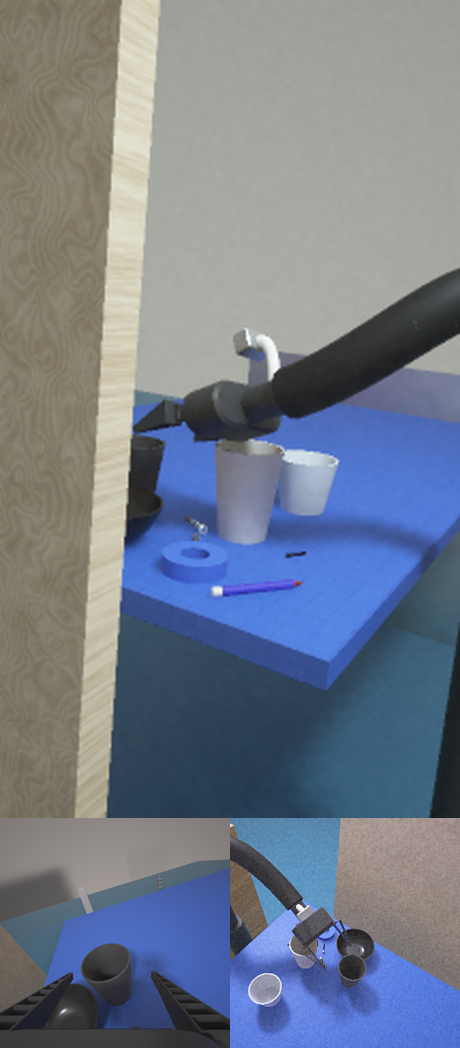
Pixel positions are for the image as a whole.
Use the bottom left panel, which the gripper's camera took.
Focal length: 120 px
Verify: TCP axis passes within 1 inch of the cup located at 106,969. Nope.
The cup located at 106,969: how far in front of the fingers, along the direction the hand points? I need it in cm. About 10 centimetres.
